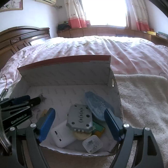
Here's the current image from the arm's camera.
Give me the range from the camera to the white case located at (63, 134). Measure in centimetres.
11.3 centimetres

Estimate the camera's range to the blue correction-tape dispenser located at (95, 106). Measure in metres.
0.149 metres

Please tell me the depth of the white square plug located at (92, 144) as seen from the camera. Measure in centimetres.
9.1 centimetres

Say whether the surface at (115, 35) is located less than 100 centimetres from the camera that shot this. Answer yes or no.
no

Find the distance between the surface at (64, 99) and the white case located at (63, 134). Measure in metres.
0.091 metres

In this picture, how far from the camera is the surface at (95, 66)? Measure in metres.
0.164 metres

